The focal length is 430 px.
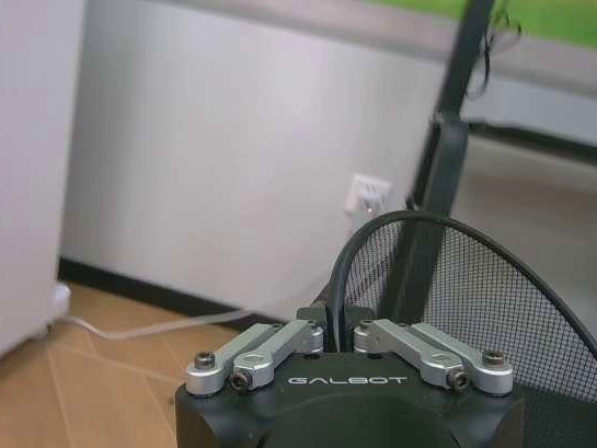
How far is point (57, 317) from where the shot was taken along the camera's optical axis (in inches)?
33.56

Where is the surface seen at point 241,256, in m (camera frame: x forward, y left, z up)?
(1.018, 0.132, -0.077)

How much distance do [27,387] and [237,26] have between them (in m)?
0.782

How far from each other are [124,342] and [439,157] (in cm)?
73.2

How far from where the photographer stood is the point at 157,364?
876 mm

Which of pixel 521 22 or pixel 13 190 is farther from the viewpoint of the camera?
pixel 521 22

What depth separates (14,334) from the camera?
0.738 m

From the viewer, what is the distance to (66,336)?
2.929 ft

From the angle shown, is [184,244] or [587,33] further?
[184,244]

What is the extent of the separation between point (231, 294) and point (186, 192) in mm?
264

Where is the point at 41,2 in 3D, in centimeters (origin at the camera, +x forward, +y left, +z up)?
(60.2, 35.9, 30.9)

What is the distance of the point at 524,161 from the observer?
86.3cm

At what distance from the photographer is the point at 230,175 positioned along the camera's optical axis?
97.7cm

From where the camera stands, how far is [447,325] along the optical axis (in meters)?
0.967

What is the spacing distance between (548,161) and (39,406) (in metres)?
1.028

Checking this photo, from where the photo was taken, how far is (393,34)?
0.851 metres

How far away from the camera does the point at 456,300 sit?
3.125 ft

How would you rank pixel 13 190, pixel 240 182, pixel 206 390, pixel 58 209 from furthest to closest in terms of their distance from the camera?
1. pixel 240 182
2. pixel 58 209
3. pixel 13 190
4. pixel 206 390

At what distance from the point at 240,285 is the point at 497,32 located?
77.4 centimetres

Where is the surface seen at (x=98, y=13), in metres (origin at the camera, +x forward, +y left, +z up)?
(0.940, 0.438, 0.461)

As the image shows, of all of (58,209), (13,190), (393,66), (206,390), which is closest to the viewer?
(206,390)

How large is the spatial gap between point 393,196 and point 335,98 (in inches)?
9.60
